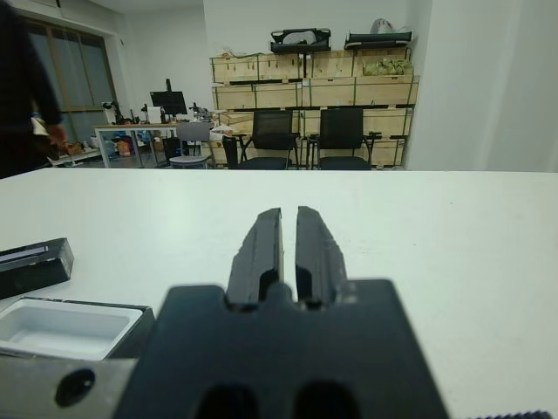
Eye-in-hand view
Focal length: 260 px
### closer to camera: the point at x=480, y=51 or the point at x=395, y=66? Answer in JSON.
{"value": "point at x=480, y=51"}

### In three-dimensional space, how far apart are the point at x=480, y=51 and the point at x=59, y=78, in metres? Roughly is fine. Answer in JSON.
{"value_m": 5.3}

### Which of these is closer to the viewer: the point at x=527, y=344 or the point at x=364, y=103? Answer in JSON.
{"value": "point at x=527, y=344"}

